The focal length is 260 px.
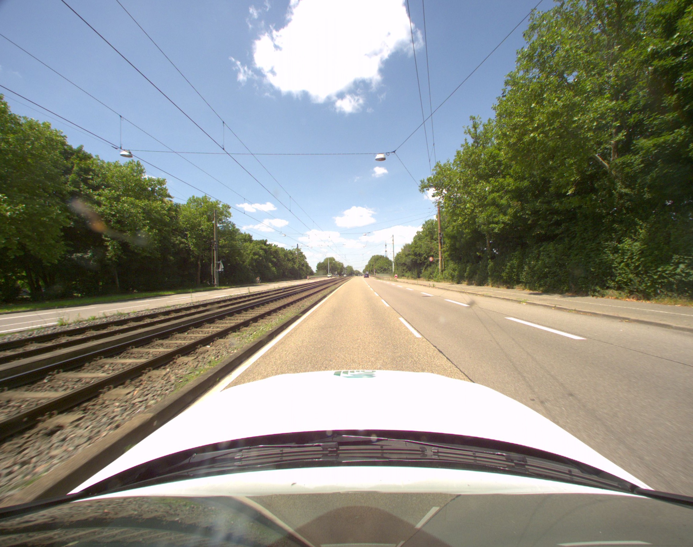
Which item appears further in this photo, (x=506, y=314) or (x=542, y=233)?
(x=542, y=233)

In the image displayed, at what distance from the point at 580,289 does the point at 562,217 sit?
4.38 meters

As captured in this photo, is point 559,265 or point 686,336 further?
point 559,265

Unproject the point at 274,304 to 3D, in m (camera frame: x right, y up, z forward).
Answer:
(-4.11, -1.72, 13.87)

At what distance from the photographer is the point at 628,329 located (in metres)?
6.82

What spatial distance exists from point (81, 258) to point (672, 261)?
40955mm

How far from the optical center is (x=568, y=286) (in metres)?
14.8

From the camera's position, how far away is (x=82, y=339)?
6.10m

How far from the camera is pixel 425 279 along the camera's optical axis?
43.8 meters

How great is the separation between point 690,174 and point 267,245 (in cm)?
6998

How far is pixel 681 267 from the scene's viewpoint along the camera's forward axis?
947 cm

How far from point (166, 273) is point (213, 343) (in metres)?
38.0

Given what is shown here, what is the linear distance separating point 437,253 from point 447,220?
5395 mm

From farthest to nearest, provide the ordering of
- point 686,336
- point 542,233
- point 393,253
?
point 393,253 > point 542,233 > point 686,336

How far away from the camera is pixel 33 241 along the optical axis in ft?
59.8

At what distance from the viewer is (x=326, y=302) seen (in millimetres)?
14204

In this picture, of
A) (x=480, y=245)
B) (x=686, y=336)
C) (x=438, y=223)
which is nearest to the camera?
(x=686, y=336)

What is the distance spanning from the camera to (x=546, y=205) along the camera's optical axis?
15.6 meters

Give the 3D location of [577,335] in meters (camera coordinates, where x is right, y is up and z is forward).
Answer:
(5.46, -1.51, 6.26)

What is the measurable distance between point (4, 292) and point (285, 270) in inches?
2247

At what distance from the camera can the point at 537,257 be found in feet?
57.8

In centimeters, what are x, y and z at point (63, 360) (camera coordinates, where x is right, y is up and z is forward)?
(-543, -166, 489)
